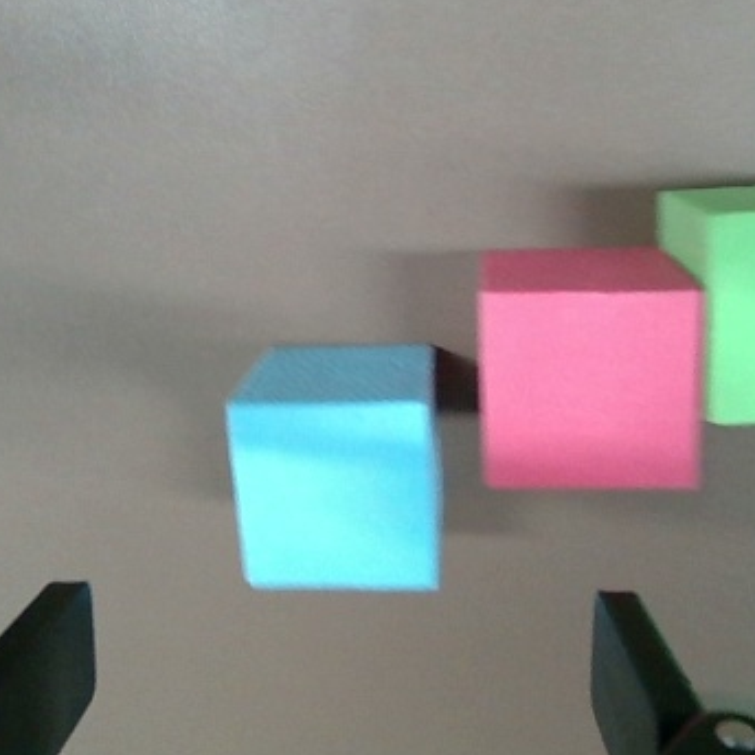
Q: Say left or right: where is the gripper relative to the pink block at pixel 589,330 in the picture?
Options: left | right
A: left
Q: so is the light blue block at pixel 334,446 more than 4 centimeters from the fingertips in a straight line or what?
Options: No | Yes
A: Yes
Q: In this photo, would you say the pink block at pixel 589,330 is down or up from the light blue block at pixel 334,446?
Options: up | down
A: up
